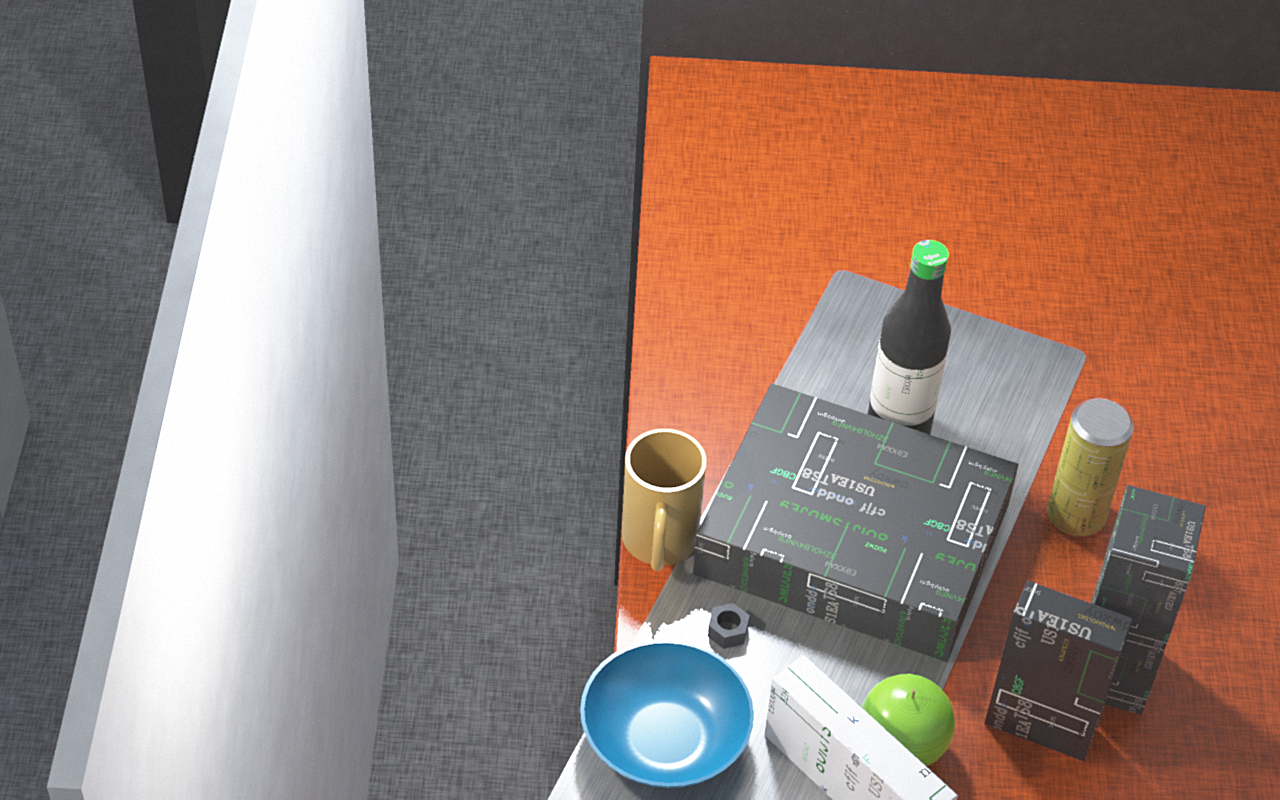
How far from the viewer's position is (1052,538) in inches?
84.44

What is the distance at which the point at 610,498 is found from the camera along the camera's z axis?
334.9 centimetres

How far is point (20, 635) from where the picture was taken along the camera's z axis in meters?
3.16

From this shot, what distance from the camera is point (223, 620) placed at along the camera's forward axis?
1867mm

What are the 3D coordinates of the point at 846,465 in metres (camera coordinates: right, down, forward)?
(0.180, 0.057, 2.111)

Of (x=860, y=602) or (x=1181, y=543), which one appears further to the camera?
(x=860, y=602)

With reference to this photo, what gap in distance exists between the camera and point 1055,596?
1907 millimetres

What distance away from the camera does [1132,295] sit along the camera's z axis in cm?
234.2

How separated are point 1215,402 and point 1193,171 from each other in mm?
310

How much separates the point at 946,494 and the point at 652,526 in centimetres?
25.7

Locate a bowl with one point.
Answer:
(667, 713)

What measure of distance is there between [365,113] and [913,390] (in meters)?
0.77

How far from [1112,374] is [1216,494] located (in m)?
0.16

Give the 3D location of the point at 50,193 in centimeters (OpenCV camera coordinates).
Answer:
(-89.7, -31.4, 369.2)

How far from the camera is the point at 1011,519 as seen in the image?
2156 mm

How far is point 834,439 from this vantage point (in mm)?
2130

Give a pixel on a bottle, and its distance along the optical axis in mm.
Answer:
(913, 345), 2093 mm

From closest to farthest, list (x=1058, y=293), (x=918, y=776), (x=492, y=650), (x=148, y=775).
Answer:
1. (x=148, y=775)
2. (x=918, y=776)
3. (x=1058, y=293)
4. (x=492, y=650)

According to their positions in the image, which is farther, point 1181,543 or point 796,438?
point 796,438
